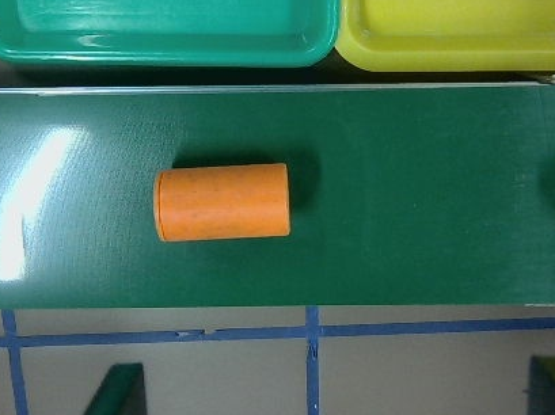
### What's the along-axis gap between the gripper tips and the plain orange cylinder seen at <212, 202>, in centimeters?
22.7

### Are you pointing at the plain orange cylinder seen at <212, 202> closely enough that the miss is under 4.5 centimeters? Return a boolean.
False

